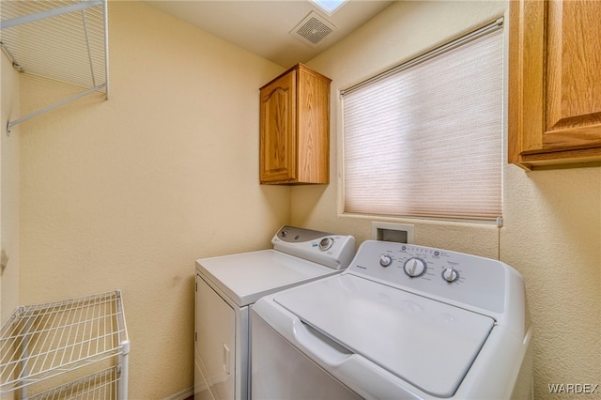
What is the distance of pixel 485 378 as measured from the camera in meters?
0.49

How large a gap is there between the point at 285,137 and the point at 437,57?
0.98 m

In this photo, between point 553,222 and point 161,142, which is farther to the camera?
point 161,142

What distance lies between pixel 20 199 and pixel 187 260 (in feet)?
2.72

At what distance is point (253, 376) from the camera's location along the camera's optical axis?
34.2 inches

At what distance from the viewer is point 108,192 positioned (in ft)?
4.17

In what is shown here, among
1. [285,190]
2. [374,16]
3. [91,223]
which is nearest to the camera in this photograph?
[91,223]

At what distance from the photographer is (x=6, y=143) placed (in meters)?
0.92

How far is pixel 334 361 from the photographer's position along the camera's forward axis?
564 mm

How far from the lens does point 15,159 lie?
101 centimetres

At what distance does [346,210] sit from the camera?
1.66 m

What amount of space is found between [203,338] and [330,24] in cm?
214

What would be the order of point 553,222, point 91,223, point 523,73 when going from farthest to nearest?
point 91,223
point 553,222
point 523,73

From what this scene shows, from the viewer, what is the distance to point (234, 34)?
1625 mm

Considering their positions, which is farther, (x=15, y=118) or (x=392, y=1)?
(x=392, y=1)

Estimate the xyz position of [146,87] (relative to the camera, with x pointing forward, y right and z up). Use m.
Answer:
(1.38, -0.95, 0.69)

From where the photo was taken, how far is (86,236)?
1214 mm

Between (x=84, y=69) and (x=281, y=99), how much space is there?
1.08 m

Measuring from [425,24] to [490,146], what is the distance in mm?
756

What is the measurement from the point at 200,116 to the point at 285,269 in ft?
3.89

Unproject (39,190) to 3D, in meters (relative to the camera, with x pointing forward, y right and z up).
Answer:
(1.11, -1.28, 0.05)

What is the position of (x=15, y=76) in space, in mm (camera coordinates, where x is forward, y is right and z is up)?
(1030, -1302, 564)

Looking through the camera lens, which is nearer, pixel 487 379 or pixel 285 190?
pixel 487 379
